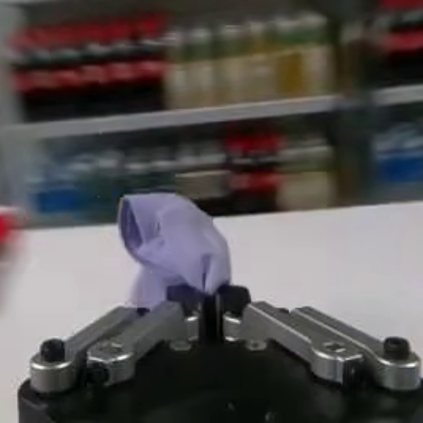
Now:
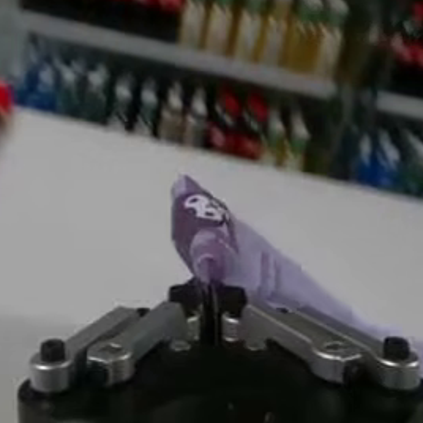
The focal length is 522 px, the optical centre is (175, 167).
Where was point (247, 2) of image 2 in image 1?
[224, 47]
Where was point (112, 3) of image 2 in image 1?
[101, 90]
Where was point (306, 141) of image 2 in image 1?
[326, 156]
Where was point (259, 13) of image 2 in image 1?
[239, 53]
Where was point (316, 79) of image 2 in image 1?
[316, 96]
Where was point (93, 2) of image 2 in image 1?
[84, 94]
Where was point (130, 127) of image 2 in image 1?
hidden
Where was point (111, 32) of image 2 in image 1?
[108, 116]
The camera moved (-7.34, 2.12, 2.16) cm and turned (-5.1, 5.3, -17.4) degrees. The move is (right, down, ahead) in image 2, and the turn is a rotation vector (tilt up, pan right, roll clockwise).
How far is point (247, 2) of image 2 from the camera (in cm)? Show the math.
Match in image 1: (224, 47)
Lens distortion: small
Without the rotation = (224, 47) rotated by (5.1, -5.3, 17.4) degrees = (218, 12)
Parallax in x = 218 - 247 = -29 px
Pixels from centre = 218 - 175 = 43 px
Depth = (focal length * move right - pixels from centre * move ahead) / parallax = (522 * (-7.34) - 43 * 2.16) / (-29) = (-3831.48 - 92.88) / (-29) = -3924.36 / (-29) = 135.3 cm
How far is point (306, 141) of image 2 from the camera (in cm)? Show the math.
Match in image 1: (326, 156)
Lens distortion: small
Without the rotation = (326, 156) rotated by (5.1, -5.3, 17.4) degrees = (279, 148)
Parallax in x = 279 - 306 = -27 px
Pixels from centre = 279 - 175 = 104 px
Depth = (focal length * move right - pixels from centre * move ahead) / parallax = (522 * (-7.34) - 104 * 2.16) / (-27) = (-3831.48 - 224.64) / (-27) = -4056.12 / (-27) = 150.2 cm
